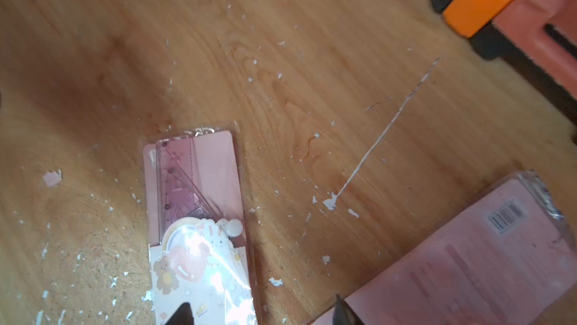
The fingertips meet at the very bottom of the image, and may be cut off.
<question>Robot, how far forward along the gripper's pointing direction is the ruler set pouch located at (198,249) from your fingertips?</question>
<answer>8.5 cm.</answer>
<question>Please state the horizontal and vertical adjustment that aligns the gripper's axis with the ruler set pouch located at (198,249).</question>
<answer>5.5 cm to the left / 4.4 cm down.</answer>
